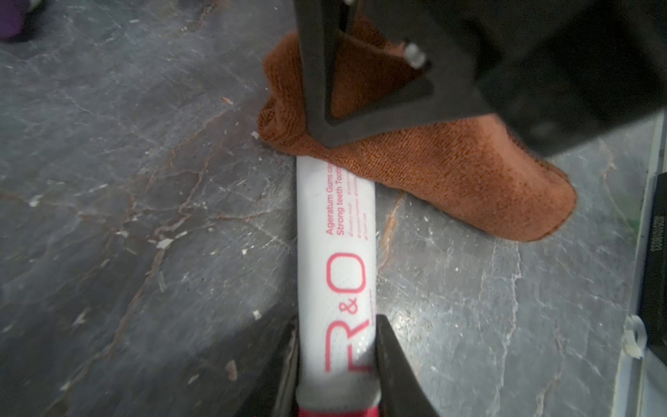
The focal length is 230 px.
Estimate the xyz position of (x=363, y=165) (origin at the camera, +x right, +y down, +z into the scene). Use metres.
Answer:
(0.013, -0.016, 0.105)

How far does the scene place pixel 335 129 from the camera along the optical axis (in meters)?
0.10

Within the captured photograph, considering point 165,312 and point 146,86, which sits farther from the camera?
point 146,86

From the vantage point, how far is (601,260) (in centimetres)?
16.9

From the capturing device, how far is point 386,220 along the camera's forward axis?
13.0 centimetres

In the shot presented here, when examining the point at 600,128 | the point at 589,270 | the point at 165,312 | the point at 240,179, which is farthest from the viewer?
the point at 589,270

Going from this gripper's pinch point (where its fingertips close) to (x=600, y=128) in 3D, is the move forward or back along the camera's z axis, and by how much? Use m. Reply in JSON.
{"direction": "back", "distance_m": 0.060}

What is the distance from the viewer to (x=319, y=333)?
0.255ft

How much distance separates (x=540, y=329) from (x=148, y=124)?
0.23 metres

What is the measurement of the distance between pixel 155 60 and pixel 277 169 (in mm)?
87

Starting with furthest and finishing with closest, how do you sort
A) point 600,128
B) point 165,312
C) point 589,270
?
1. point 589,270
2. point 165,312
3. point 600,128

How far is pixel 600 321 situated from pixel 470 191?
0.14 m

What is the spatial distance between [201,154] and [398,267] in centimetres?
11.3

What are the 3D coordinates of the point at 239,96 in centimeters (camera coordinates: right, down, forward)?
(-5.4, -5.7, 13.2)

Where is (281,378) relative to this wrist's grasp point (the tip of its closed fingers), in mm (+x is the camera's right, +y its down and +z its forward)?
(-15, -4, -29)

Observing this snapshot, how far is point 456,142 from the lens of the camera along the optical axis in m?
0.10

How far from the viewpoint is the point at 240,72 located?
138 mm

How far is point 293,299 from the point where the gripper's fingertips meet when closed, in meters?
0.02

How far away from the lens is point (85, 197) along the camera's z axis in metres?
0.09

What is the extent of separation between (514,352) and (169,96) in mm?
221

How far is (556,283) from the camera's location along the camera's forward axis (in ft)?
0.49

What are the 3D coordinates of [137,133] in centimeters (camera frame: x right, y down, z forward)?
(-9.3, -3.1, 10.9)

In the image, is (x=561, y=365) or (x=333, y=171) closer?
(x=333, y=171)

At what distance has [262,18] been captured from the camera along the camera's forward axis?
0.521ft

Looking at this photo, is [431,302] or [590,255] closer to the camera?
[431,302]

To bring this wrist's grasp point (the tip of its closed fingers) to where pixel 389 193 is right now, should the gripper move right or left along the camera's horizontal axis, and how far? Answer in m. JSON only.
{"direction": "right", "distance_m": 0.032}
